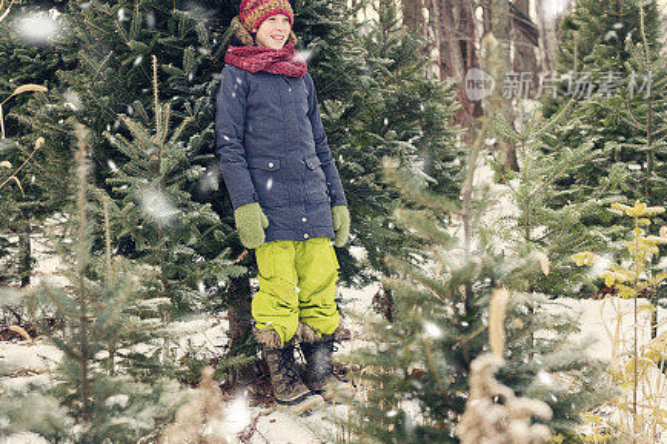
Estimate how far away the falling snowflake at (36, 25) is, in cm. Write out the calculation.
Edges: (9, 29), (63, 27)
Actual size: about 36.4 cm
Size in the image = sqrt((63 - 9)^2 + (29 - 27)^2) = 54 px
Focal length: about 920 px
Distance = focal length * actual size / size in the image = 920 * 36.4 / 54 = 620.1 cm
